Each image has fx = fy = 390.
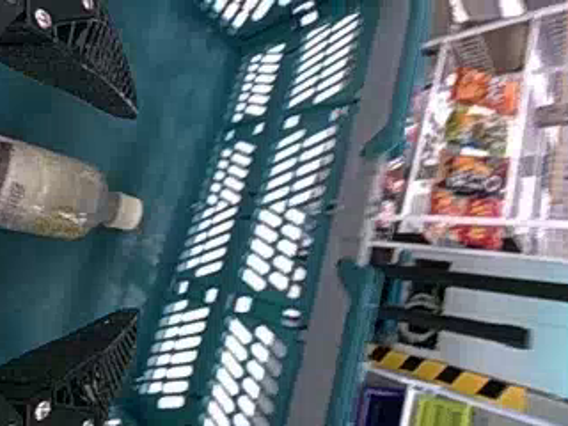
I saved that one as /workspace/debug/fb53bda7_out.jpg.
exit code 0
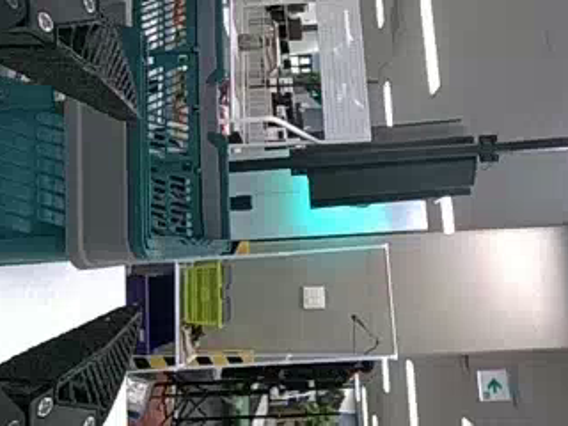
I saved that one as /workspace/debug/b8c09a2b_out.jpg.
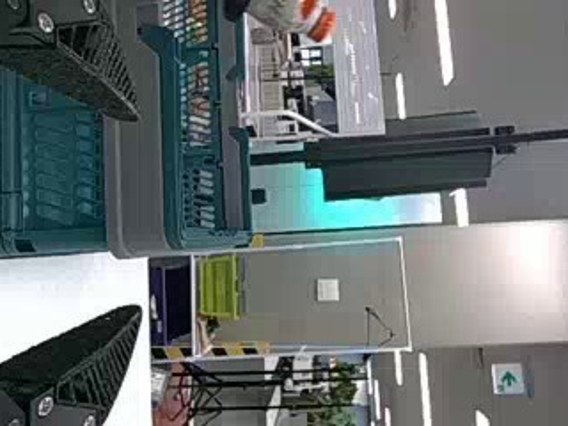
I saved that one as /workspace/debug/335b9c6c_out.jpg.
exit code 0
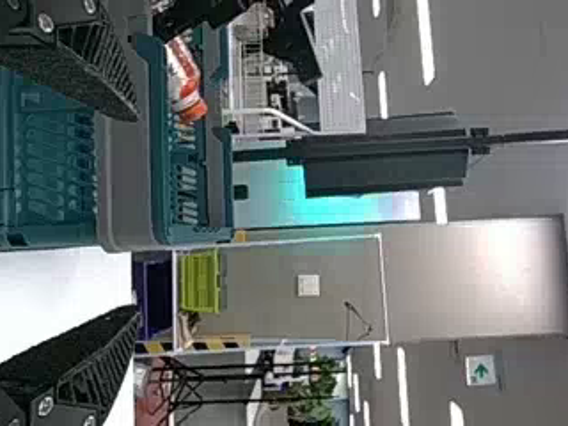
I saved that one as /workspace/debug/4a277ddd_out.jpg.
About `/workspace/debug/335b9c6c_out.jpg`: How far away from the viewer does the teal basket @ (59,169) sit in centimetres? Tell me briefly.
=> It's roughly 32.6 cm from the lens.
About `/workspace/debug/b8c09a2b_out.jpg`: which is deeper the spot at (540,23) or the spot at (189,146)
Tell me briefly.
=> It would be the spot at (540,23).
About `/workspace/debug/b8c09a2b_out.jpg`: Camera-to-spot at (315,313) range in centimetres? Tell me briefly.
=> Close to 224.8 cm.
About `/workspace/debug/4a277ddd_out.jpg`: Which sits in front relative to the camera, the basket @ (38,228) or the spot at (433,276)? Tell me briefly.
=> That would be the basket @ (38,228).
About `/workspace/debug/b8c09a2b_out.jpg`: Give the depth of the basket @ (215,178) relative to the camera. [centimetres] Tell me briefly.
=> 58.3 cm from the camera.
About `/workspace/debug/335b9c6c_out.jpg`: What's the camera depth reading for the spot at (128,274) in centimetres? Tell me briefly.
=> Roughly 70.0 cm.
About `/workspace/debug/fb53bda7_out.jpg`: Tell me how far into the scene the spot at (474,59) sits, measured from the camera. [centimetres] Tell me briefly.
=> I'd estimate 196.8 cm.
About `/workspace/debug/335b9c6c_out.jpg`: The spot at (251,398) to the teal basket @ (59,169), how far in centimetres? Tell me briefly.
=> Straight line: 327.2 cm.
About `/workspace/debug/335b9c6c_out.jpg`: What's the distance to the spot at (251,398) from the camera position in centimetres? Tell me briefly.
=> The camera is 319.3 cm from the spot at (251,398).
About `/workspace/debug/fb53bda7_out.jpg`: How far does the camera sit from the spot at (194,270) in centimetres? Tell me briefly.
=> Roughly 38.4 cm from the viewpoint.
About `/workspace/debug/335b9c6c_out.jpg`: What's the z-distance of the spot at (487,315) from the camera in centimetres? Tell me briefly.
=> Around 214.8 cm.
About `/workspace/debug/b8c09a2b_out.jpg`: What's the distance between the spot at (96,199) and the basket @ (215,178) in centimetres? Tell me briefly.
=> Roughly 30.2 cm in a straight line.
